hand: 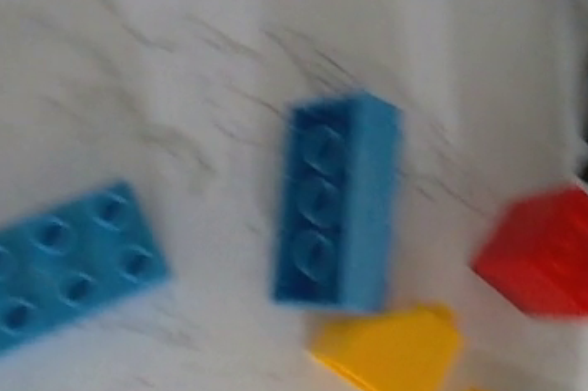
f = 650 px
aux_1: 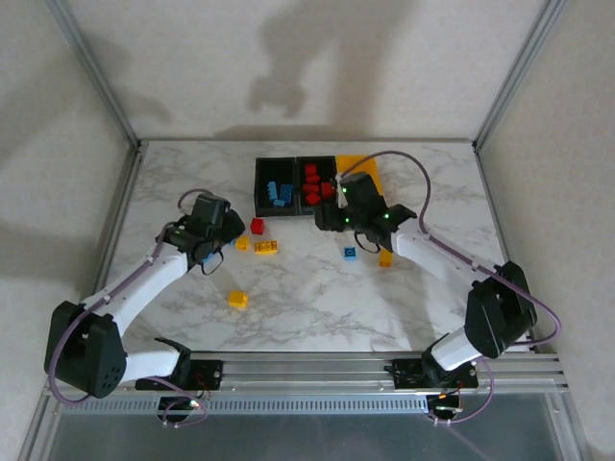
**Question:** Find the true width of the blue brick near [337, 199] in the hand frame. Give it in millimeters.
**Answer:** Something like 36 mm.

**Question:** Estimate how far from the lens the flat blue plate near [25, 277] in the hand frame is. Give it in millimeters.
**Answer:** About 168 mm.

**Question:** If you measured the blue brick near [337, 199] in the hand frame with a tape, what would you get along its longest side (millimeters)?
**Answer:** I make the blue brick near [337, 199] in the hand frame about 62 mm.

